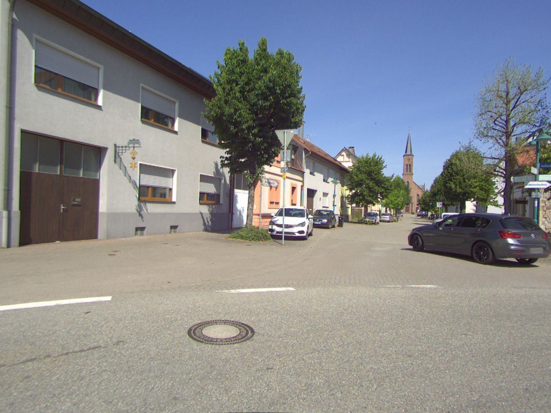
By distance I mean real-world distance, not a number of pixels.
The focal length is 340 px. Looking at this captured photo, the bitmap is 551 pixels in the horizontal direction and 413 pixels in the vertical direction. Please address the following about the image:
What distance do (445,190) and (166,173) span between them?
137 ft

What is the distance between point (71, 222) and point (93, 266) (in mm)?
4875

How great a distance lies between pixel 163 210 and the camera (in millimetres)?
14573

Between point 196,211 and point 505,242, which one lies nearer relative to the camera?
point 505,242

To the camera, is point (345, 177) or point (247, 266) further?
point (345, 177)

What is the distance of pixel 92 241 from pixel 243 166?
670 centimetres

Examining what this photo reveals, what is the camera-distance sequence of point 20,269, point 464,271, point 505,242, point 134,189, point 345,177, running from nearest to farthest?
point 20,269, point 464,271, point 505,242, point 134,189, point 345,177

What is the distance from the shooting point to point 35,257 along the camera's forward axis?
7927mm

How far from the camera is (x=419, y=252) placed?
11.5 metres

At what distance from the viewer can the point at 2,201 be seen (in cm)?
861

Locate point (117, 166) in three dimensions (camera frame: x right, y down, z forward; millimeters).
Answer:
(-5825, -1432, 12218)

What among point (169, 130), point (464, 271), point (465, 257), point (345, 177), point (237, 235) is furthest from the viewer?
point (345, 177)

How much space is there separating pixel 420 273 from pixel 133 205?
405 inches

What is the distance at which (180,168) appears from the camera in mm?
15543

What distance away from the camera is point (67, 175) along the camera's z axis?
10788 mm

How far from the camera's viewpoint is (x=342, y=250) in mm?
11722

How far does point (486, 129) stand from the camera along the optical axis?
24174mm

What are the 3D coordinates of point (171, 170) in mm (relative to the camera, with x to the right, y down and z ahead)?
(-4731, -1575, 15178)

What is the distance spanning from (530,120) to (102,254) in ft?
81.3

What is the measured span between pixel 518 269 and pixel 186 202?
1274cm

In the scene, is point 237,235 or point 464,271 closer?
point 464,271

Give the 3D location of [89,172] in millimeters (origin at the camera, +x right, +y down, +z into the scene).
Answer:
(-6811, -1193, 12037)

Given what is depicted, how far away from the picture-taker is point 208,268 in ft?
25.7
